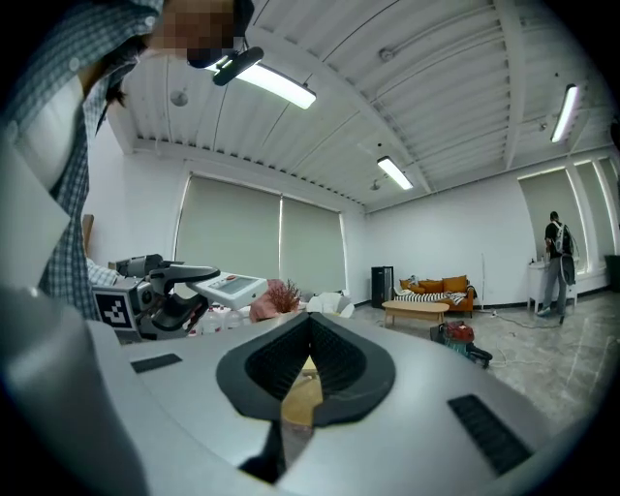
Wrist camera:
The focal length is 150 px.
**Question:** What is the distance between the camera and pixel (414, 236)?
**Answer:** 307cm.

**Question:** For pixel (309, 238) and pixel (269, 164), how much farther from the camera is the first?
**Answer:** 73cm.

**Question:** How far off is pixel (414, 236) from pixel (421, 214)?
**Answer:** 57cm.

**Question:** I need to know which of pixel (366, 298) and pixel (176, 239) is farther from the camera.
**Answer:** Pixel (366, 298).

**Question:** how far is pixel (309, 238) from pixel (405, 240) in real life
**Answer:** 236cm.

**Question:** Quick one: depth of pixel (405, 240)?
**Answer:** 324cm.

